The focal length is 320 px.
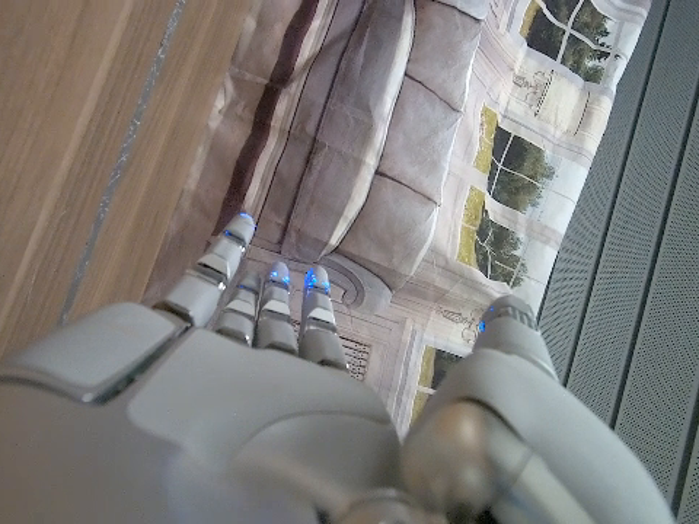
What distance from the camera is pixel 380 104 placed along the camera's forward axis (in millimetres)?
606

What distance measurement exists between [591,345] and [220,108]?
1.570 metres

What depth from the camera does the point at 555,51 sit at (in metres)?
0.838

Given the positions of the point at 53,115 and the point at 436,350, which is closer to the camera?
the point at 53,115

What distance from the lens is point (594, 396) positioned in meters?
1.334

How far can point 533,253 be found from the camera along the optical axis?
0.811 metres

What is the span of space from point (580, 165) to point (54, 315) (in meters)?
1.011

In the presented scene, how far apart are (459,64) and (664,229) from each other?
4.033 feet

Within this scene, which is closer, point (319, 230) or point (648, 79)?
point (319, 230)

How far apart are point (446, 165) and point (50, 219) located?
62.5cm

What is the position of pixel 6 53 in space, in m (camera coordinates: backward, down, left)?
(-0.145, -0.096, 0.171)

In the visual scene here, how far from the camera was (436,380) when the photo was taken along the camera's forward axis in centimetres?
71.7

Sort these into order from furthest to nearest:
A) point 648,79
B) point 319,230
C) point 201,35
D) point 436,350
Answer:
point 648,79 > point 436,350 > point 319,230 > point 201,35

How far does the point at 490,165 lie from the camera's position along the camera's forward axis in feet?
2.428

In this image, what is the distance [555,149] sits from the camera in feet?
2.718

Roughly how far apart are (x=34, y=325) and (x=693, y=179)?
76.89 inches

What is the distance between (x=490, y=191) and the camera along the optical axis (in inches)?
31.25

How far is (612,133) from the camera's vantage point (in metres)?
1.582

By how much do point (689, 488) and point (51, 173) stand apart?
5.222ft

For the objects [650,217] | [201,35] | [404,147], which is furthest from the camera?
[650,217]

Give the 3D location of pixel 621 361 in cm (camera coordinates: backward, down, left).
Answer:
(-131.2, 34.4, -99.1)

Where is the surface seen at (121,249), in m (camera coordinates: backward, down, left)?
(-0.361, -0.014, 0.275)

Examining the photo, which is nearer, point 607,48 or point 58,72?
point 58,72
